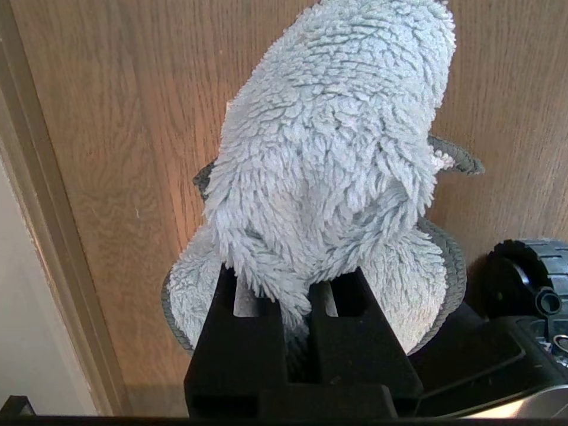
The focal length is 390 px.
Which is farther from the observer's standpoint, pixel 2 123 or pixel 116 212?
pixel 116 212

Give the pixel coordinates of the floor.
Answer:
(117, 148)

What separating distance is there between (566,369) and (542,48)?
1.054 feet

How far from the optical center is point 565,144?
1.614 feet

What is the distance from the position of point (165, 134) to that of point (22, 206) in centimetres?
17.7

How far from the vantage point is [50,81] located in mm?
404

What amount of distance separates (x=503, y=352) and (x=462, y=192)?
223 mm

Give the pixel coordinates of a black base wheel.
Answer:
(549,278)

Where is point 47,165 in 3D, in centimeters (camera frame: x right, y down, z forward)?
(-27.5, -5.5, 42.5)

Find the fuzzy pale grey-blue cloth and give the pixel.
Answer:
(331, 148)

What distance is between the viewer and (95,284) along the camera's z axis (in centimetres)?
54.0

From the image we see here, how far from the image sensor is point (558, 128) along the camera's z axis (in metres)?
0.482

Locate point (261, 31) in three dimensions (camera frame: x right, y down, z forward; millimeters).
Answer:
(-24, -190, 407)

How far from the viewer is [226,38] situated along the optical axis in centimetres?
40.7

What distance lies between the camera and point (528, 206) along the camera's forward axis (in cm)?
53.1

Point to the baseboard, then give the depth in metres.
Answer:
(29, 177), 0.394 metres

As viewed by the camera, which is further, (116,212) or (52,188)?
(116,212)

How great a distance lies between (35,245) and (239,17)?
34.2 centimetres

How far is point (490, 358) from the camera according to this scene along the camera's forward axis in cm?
35.5

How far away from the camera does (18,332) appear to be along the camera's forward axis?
401mm
